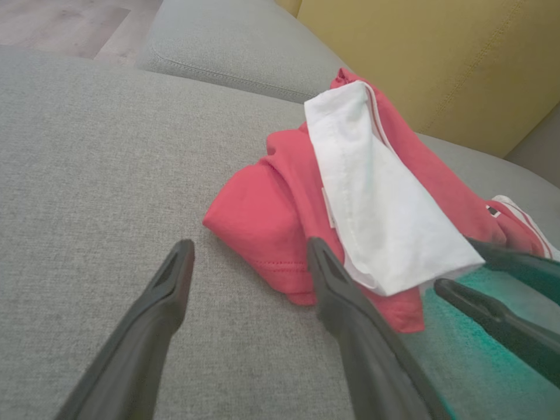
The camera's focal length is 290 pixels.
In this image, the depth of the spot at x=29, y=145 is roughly 18 centimeters.
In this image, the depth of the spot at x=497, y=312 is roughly 14 centimeters.
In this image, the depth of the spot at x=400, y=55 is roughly 74 centimeters.
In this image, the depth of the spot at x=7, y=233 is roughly 13 centimeters.
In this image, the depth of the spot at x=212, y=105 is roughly 31 centimeters.
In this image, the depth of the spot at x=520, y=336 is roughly 14 centimeters.
